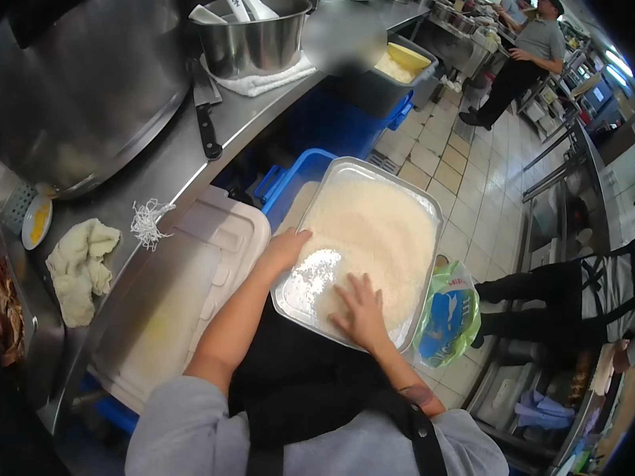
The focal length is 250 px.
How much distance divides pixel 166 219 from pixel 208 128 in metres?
0.14

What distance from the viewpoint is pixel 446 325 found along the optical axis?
77.2cm

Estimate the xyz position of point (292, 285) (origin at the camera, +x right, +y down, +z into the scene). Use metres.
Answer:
(-0.056, 0.105, 0.538)

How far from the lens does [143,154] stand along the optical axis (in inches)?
10.69

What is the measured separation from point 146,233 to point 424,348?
826 mm

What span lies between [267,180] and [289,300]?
32.2 centimetres

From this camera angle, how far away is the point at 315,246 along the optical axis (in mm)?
574

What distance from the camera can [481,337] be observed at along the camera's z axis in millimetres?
1105

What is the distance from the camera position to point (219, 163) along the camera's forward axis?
312 millimetres

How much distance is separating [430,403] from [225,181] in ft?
3.64

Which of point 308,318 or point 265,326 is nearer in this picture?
point 308,318

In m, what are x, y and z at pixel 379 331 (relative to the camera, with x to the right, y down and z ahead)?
(0.124, 0.182, 0.447)

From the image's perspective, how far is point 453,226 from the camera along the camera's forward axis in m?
1.33

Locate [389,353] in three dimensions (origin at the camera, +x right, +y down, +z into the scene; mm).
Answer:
(144, 221, 423)

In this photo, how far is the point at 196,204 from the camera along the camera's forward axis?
46.6 cm

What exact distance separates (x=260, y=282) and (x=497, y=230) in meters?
1.73

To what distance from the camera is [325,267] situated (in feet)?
1.85

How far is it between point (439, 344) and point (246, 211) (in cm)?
72.5

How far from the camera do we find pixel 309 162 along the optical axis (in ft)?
2.65
